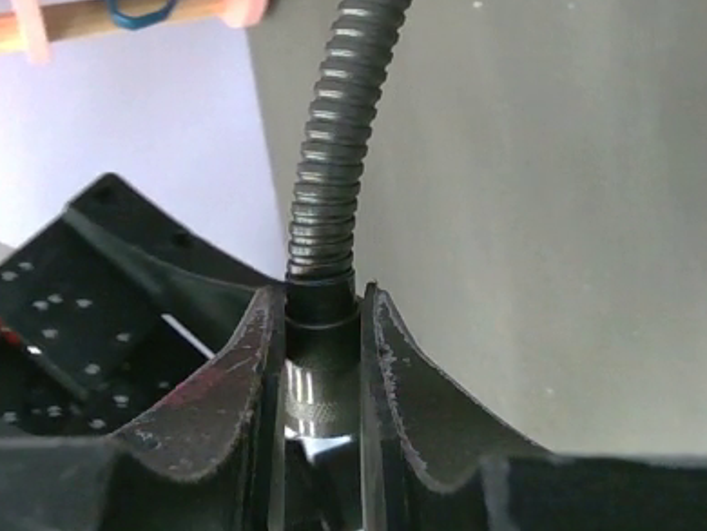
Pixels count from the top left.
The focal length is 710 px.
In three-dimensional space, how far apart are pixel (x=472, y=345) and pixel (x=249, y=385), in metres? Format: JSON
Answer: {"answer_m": 0.326}
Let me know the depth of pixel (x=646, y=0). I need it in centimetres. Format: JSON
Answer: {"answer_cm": 22.5}
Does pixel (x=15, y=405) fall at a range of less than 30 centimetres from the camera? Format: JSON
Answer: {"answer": true}
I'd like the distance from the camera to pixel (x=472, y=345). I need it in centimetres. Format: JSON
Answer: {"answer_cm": 40.9}
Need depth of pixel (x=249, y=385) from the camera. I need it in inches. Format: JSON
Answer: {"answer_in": 3.7}
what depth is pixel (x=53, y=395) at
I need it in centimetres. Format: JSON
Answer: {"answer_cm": 22.3}
